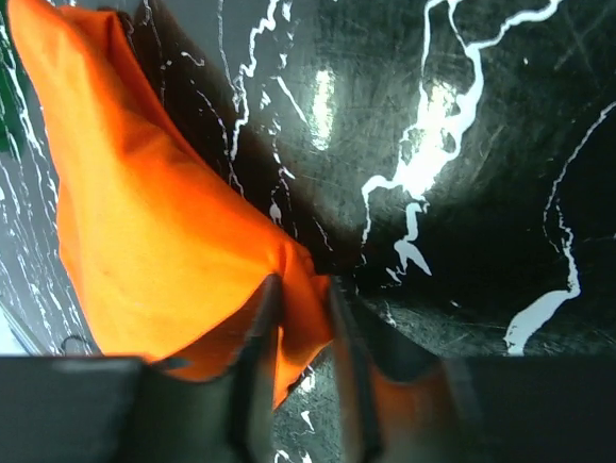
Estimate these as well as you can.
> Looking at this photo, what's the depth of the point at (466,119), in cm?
Approximately 10.1cm.
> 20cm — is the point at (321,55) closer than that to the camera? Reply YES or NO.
YES.
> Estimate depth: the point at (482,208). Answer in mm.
I'd estimate 106mm.
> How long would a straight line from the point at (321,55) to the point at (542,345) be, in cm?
I'd say 10.1cm.
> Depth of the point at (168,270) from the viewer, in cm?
Around 17.5cm.
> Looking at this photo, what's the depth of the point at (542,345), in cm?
The camera is 10.9cm from the point at (542,345).
